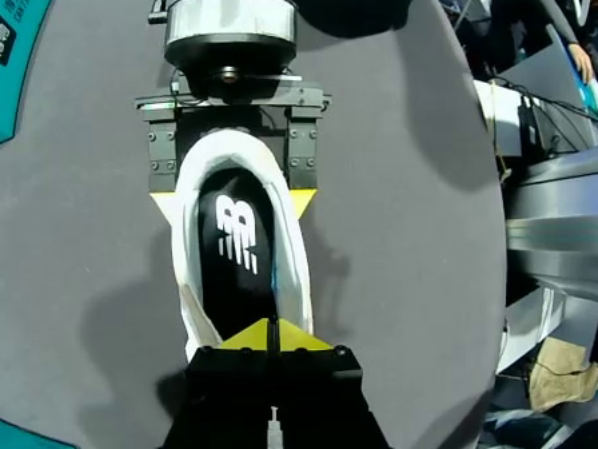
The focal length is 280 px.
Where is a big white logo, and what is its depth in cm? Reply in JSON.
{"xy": [235, 218], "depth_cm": 20.9}
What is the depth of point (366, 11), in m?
0.282
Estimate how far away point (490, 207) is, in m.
0.297
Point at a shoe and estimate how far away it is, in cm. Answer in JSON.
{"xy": [238, 249], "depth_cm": 20.9}
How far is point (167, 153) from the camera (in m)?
0.180
